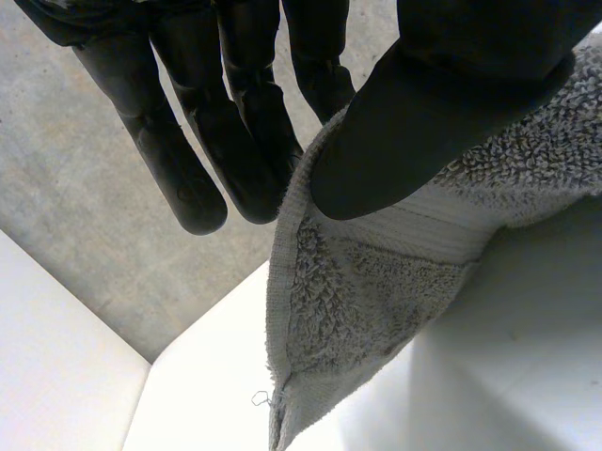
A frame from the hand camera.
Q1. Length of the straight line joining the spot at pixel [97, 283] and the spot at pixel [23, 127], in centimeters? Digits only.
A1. 28.5

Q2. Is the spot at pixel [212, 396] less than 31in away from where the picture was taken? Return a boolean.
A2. true

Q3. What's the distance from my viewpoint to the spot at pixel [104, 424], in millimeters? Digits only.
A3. 487

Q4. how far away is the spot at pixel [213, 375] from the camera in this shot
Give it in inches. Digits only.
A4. 18.2

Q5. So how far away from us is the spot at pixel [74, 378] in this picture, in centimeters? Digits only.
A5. 50.8

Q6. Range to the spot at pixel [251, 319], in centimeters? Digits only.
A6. 52.7

